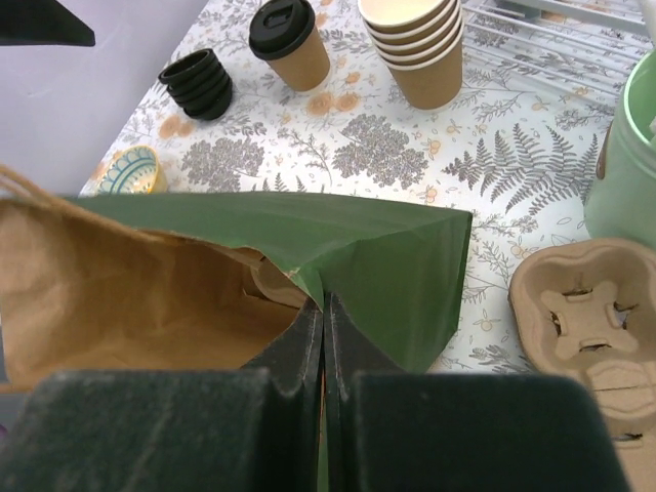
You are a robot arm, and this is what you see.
Input: Sweeping your gaze from the left side of the picture, which of the takeout coffee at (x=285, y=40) or the matt tan paper cup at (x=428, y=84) would you notice later?
Output: The matt tan paper cup.
Input: Would the matt tan paper cup have to shift right in the image to move horizontally toward the takeout coffee?
Output: No.
